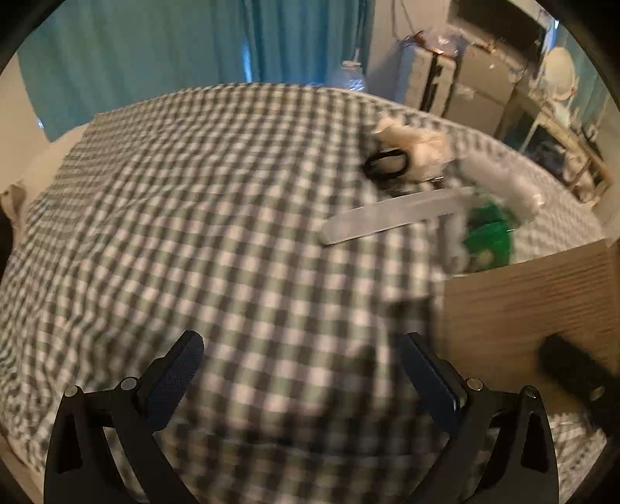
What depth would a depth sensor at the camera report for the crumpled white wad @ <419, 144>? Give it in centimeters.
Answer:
15.6
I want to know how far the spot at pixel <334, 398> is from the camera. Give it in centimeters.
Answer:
11.2
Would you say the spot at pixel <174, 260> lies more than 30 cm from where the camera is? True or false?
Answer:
False
